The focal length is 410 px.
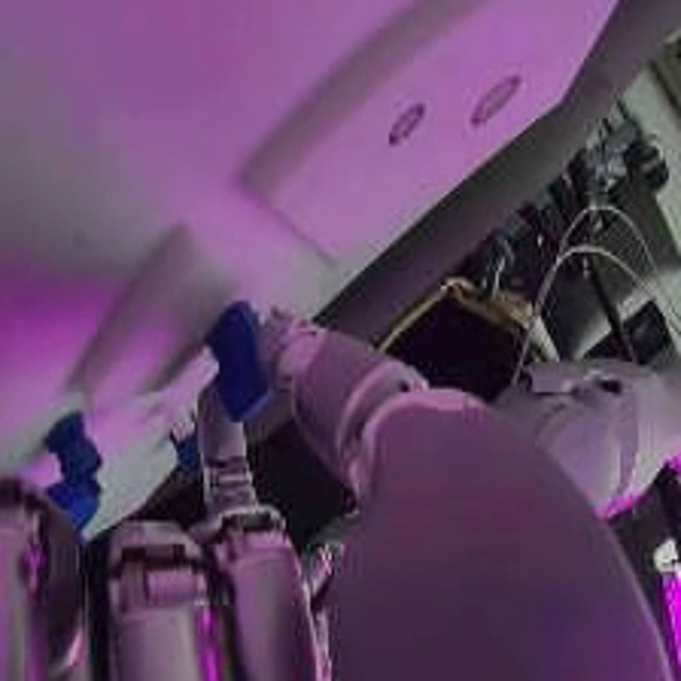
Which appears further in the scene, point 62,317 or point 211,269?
point 211,269

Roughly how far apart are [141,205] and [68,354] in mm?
40

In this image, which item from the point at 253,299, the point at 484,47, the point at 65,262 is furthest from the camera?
the point at 253,299

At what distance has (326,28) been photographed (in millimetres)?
80

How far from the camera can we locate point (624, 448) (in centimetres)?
25.3

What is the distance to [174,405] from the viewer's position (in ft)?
0.622

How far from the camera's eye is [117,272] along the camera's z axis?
0.089 meters

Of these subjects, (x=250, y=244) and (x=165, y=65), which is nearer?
(x=165, y=65)

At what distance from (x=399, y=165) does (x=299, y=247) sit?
1.75 inches

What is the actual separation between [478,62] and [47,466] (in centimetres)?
17.8

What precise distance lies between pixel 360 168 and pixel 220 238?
0.045 m

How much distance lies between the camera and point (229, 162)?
0.092 metres

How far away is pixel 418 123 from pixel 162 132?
80 millimetres

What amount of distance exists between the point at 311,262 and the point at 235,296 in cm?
4.5

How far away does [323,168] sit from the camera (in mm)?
110

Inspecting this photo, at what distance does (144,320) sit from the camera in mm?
103

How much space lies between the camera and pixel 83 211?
69 mm

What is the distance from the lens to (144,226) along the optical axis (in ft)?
0.281

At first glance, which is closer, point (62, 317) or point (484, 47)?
point (62, 317)

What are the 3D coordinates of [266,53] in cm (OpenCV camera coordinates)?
(-1.4, -4.6, 7.5)

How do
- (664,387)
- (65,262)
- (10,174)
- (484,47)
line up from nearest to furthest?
(10,174) → (65,262) → (484,47) → (664,387)

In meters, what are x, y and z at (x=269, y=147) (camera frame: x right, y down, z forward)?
(-0.017, -0.038, 0.098)

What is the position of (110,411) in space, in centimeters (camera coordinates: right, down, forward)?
(-8.6, 1.8, 13.9)
